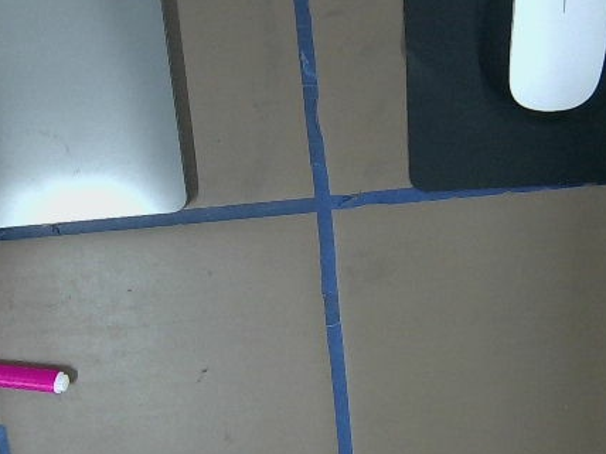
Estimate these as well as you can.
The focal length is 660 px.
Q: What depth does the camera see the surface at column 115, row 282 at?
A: roughly 46 cm
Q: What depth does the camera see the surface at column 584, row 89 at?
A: roughly 41 cm
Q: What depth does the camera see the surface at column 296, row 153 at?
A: roughly 44 cm
